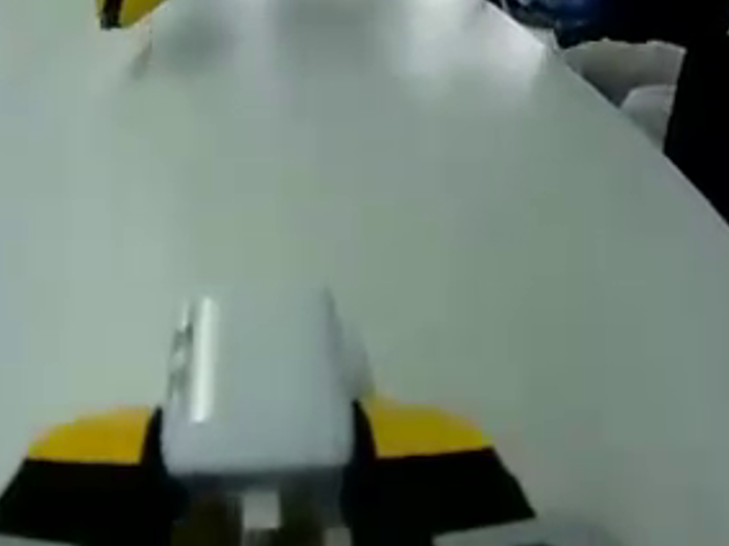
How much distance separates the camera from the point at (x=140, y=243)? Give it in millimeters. 174 mm.
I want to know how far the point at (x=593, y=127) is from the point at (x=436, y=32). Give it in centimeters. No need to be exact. 15 cm.
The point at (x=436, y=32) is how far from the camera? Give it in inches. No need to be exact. 14 in.
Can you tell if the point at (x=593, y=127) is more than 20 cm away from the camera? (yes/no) Yes.
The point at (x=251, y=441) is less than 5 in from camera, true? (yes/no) Yes.
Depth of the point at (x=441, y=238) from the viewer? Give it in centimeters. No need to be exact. 19 cm.
